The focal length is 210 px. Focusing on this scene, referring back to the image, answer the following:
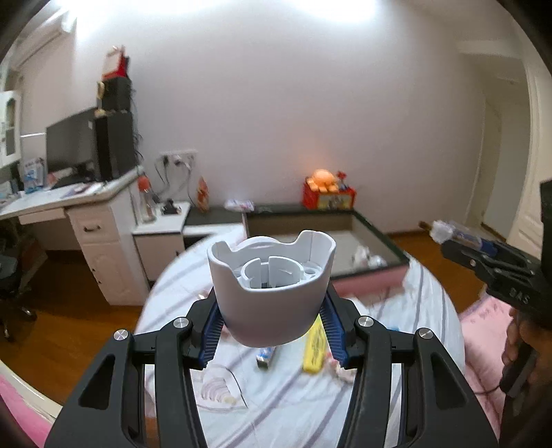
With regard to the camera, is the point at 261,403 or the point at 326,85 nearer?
the point at 261,403

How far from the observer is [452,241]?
13.7 cm

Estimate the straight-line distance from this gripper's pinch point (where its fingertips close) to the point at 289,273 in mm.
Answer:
35

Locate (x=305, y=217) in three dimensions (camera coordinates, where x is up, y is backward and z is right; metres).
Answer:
(0.021, -0.495, 0.081)

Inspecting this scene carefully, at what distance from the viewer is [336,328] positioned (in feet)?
0.239

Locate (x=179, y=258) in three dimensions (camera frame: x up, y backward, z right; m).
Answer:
(-0.064, -0.394, -0.181)

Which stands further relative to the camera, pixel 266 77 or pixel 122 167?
pixel 266 77

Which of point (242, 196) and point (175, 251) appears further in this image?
point (242, 196)

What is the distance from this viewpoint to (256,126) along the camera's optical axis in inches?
48.37

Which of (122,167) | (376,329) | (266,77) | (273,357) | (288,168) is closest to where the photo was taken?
(376,329)

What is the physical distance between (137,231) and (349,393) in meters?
1.182

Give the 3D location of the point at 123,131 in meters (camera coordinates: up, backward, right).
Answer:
(0.524, -0.879, -0.810)

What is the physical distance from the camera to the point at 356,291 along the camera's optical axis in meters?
0.315

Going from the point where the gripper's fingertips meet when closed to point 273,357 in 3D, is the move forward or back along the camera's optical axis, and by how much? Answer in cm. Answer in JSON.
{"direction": "forward", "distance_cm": 9.5}

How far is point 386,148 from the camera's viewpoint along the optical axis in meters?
1.467

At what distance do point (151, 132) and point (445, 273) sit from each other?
2.555 m

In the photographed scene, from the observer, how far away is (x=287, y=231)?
1.617ft

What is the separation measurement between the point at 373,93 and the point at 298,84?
2.031 feet

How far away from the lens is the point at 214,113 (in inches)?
44.78

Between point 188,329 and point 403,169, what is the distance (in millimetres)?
2027

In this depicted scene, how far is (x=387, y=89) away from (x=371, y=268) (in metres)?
1.674

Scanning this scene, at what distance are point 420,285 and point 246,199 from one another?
4.056 feet

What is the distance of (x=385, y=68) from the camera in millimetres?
1141

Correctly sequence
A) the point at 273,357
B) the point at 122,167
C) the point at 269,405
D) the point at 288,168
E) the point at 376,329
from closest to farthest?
the point at 376,329 → the point at 269,405 → the point at 273,357 → the point at 122,167 → the point at 288,168

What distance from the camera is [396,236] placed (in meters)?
1.942

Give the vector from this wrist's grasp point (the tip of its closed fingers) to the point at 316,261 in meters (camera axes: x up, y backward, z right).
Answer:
(0.017, 0.028, 0.023)

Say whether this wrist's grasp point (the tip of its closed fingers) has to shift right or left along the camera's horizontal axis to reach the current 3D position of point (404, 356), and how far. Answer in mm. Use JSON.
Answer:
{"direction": "right", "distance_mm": 51}
